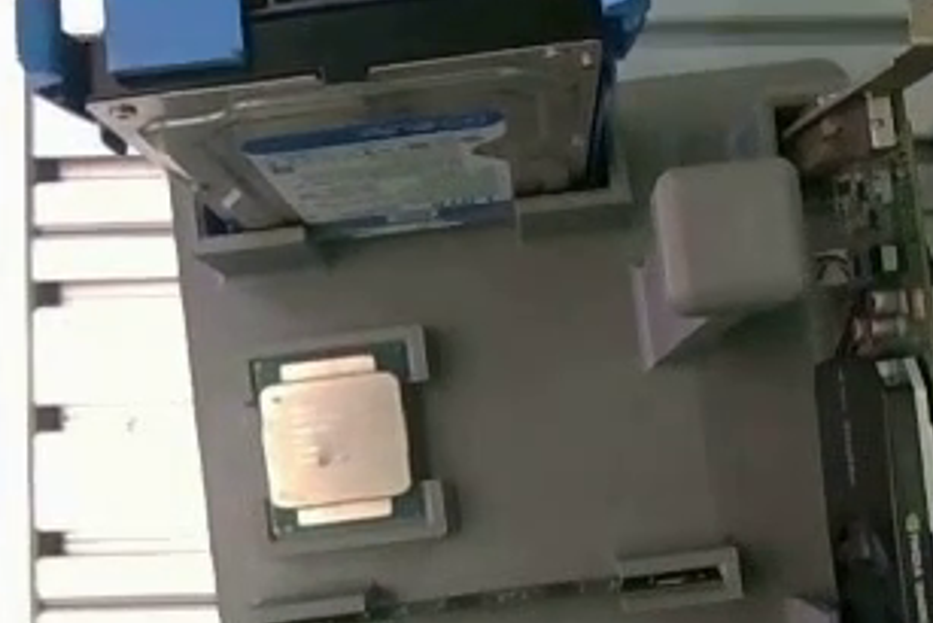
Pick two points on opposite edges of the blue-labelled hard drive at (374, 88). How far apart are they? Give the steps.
Actual span ≈ 10.5 cm
Endpoints: (95, 118), (615, 63)
Span in pixels = √((615 − 95)² + (118 − 63)²) = 523 px
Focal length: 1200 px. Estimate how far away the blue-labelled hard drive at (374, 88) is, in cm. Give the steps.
Depth = focal length × actual span ÷ span in pixels = 1200 × 10.5 ÷ 523 = 24.1 cm
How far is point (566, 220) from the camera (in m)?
0.358
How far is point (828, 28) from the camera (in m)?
0.389
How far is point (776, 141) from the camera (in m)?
0.350
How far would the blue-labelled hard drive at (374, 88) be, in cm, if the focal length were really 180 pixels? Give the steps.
Depth = focal length × actual span ÷ span in pixels = 180 × 10.5 ÷ 523 = 3.6 cm
